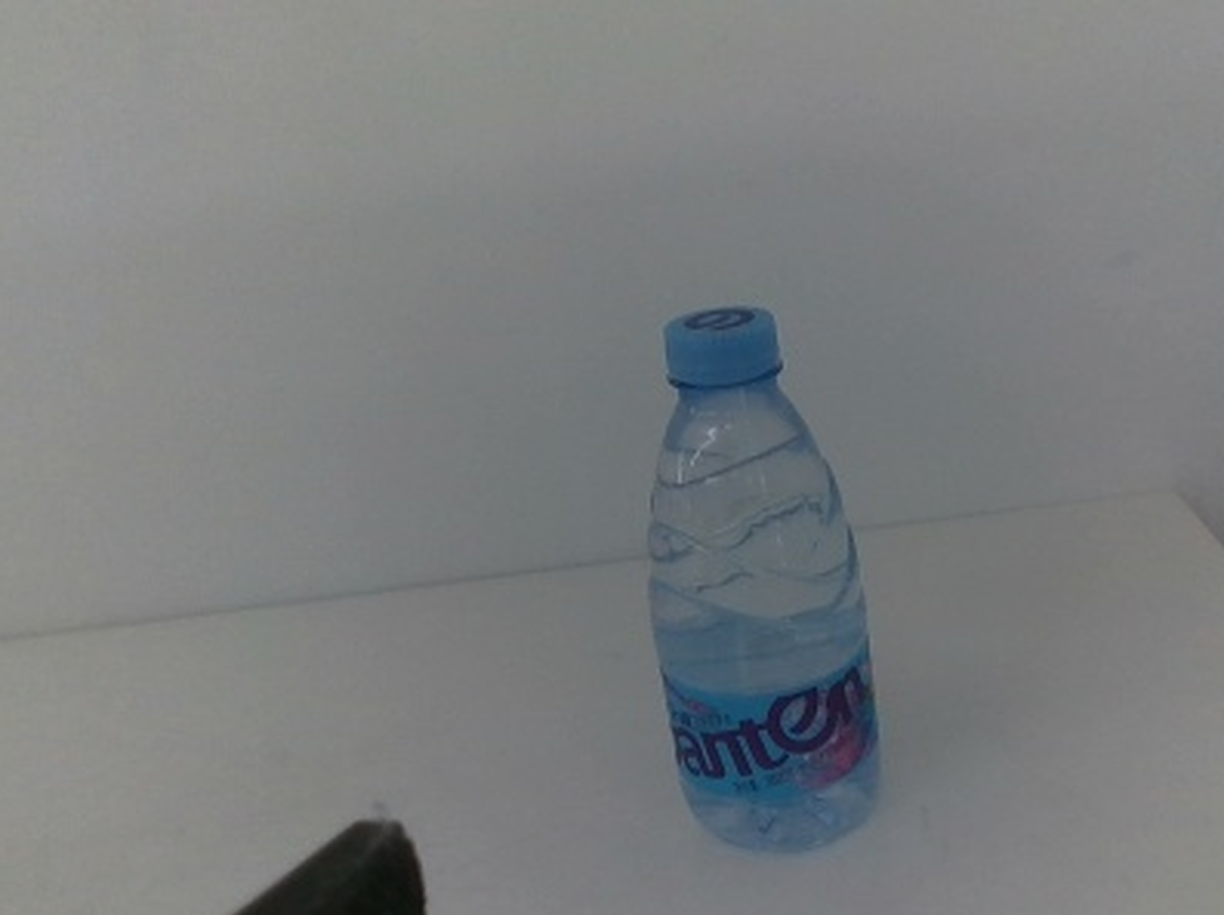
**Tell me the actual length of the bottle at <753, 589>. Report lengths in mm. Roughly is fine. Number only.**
164

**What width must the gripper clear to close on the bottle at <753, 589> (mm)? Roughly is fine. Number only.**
60

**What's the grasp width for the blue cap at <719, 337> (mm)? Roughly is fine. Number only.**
30

